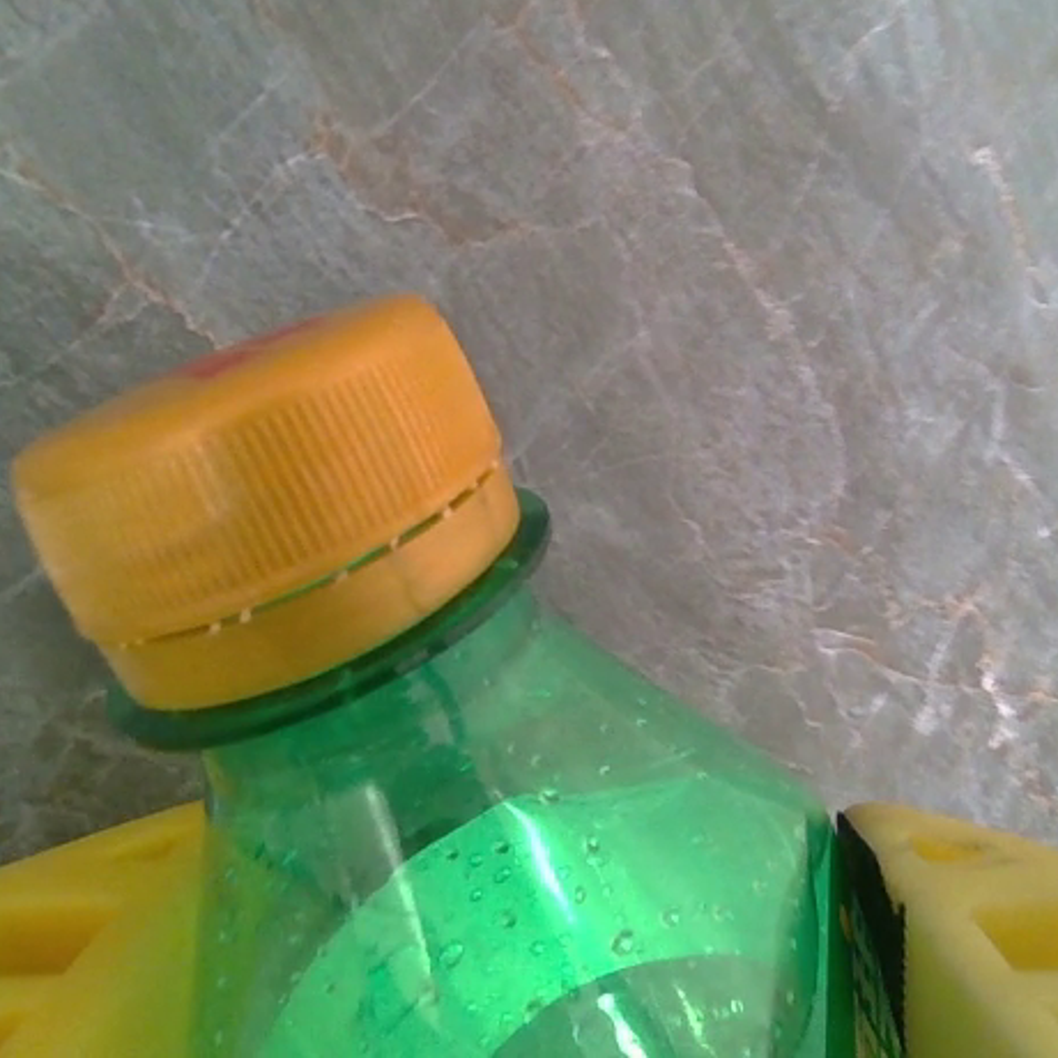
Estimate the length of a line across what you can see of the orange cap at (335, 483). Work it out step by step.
True size ≈ 3.6 cm
Edges: (65, 604), (491, 414)
Apparent size = √((491 − 65)² + (604 − 414)²) = 466 px
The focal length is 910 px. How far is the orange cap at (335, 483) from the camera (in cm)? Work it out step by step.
Distance from the camera = focal length × true size / apparent size = 910 × 3.6 / 466 = 7.0 cm
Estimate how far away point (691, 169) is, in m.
0.12
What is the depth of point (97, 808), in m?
0.10
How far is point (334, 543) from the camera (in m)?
0.07
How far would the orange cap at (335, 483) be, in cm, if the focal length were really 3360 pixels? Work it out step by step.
Distance from the camera = focal length × true size / apparent size = 3360 × 3.6 / 466 = 26.0 cm
